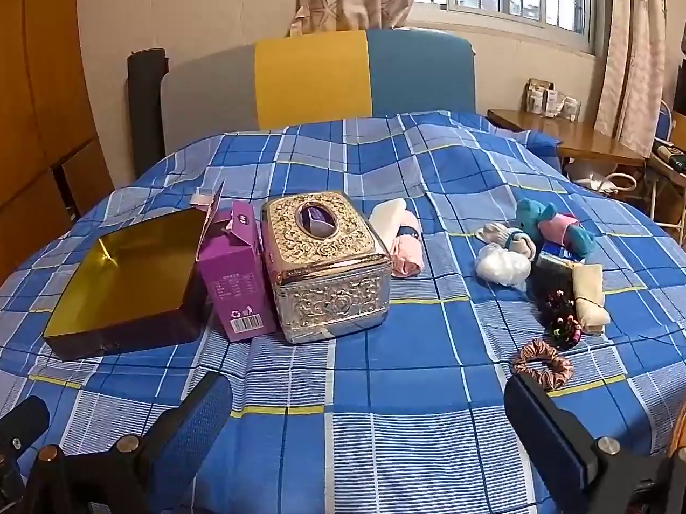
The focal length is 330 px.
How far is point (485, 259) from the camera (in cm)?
43.4
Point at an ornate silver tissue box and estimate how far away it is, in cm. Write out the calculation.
Position in the image: (329, 265)
Opposite edges: (269, 276), (386, 249)
Apparent size = sqrt((386 - 269)^2 + (276 - 249)^2) = 120 px
Real size ≈ 11.8 cm
Distance from the camera = focal length * real size / apparent size = 330 * 11.8 / 120 = 32.5 cm
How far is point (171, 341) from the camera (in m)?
0.357
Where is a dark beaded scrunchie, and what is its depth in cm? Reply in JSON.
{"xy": [562, 316], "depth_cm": 35.5}
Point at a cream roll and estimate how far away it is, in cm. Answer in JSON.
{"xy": [589, 298], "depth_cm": 37.2}
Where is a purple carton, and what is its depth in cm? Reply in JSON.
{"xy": [237, 271], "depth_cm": 31.3}
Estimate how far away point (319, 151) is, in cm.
82.7
